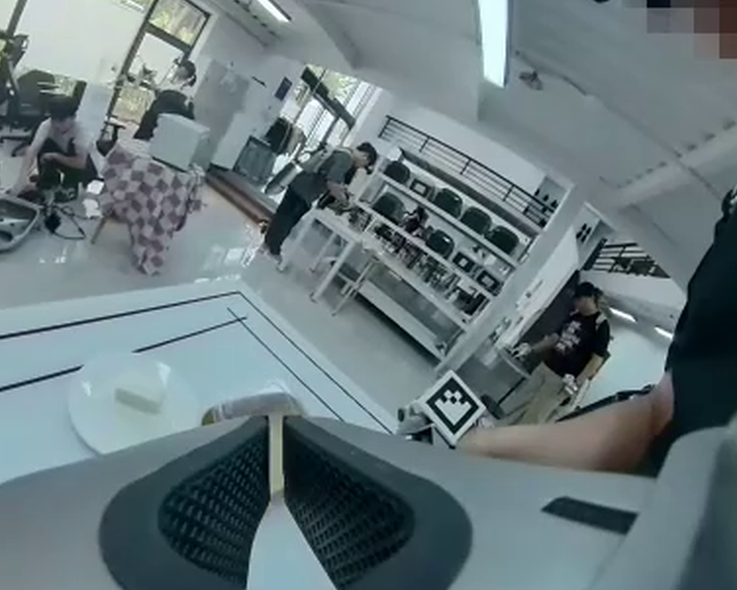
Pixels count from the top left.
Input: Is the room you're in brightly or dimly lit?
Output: Brightly lit
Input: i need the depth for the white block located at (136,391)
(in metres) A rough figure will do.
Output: 0.3 metres
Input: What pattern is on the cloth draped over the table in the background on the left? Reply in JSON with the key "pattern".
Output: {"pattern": "checkered"}
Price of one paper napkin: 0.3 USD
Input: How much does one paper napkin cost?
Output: 0.3 USD
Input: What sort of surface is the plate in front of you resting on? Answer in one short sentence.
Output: It is resting on a white tabletop with dark lines on it.
